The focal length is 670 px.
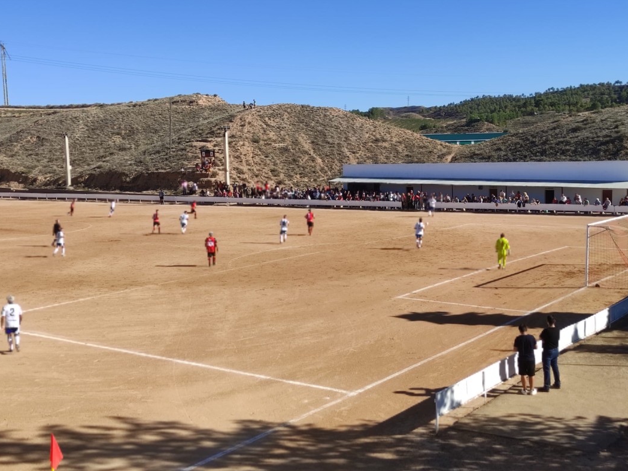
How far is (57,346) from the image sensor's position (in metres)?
16.2

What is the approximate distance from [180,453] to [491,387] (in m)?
5.65

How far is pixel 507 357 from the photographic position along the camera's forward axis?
12784 mm

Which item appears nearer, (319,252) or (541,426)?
(541,426)

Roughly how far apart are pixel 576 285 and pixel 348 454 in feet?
51.4

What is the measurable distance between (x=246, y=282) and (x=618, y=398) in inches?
590

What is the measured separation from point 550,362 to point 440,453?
12.0 ft

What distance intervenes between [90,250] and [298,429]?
25.3 m

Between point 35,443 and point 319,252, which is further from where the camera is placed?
point 319,252

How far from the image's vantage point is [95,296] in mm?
22382

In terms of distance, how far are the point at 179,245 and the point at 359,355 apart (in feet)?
71.0

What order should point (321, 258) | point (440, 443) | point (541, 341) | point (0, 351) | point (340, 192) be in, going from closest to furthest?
point (440, 443) < point (541, 341) < point (0, 351) < point (321, 258) < point (340, 192)

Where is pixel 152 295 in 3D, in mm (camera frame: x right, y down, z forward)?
(-5394, 1999, 22353)

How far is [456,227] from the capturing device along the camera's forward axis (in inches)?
1638

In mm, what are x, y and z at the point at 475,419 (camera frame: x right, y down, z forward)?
(2607, 2985, 10808)

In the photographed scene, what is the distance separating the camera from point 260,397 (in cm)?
1250

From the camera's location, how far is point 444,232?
38.8 meters

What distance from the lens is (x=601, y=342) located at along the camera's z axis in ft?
50.8

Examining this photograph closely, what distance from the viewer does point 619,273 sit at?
2532cm

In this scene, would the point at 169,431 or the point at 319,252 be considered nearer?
the point at 169,431

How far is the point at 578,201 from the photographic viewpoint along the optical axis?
5092 cm

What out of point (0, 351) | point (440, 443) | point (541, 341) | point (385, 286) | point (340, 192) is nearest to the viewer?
point (440, 443)

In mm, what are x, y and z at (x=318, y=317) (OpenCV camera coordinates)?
(119, 2307, 18801)
